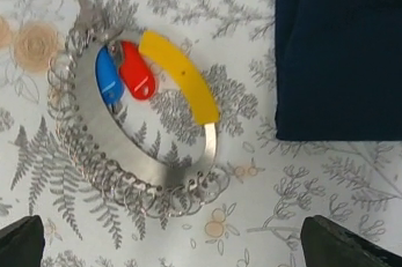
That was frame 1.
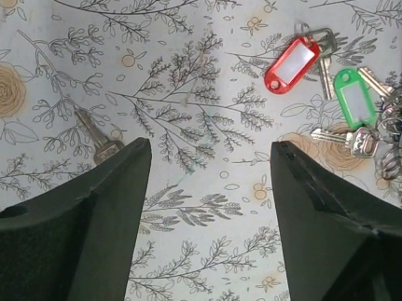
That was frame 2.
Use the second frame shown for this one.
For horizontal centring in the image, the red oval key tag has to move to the left.
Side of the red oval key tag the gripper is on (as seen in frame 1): right
